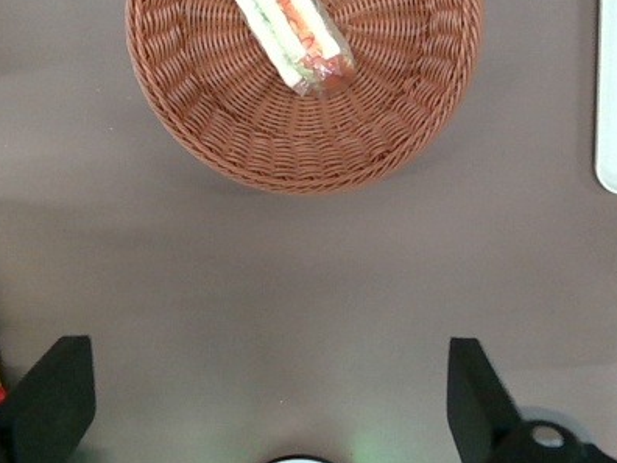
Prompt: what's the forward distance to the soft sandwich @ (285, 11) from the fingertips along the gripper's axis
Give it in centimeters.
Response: 30.9 centimeters

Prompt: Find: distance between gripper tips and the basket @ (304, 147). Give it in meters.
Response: 0.408 meters

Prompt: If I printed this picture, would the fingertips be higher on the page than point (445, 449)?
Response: yes

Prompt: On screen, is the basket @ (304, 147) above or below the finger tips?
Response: above

